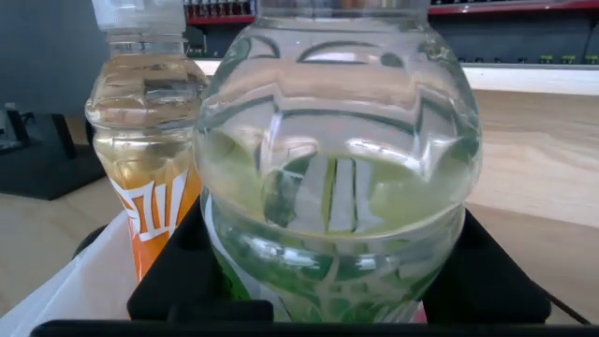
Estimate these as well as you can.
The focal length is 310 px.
How far from the camera would you say the white bag near [56, 290] is? Don't use digits. -> eighteen centimetres
Point [47, 130] or point [55, 253], farther from camera? -> point [47, 130]
the depth at point [55, 196]? Don't use digits. -> forty-three centimetres
Is the camera more than 34 centimetres away from the orange bottle near [150, 140]? (yes/no) -> no
I want to know how far point [144, 135] is from the camera. Don't use digits. -> fourteen centimetres
In this picture, how far from the camera is point [76, 54]? Don't use digits. -> forty-four centimetres
With point [97, 247] as zero, what's the depth of point [59, 51]? Don't use digits. -> twenty-six centimetres
